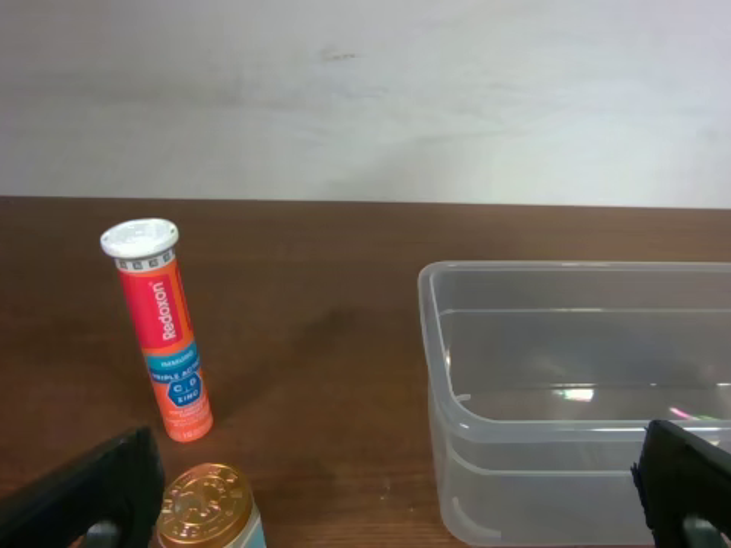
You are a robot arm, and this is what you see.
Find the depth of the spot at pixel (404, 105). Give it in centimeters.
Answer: About 57.1 centimeters
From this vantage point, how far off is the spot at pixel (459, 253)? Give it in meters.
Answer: About 0.515 meters
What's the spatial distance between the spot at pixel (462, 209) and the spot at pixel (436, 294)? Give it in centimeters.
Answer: About 33.4 centimeters
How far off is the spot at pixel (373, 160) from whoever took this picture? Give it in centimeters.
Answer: About 60.4 centimeters
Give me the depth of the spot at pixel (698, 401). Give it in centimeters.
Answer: About 32.9 centimeters
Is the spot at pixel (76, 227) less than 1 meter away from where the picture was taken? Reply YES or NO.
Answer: YES
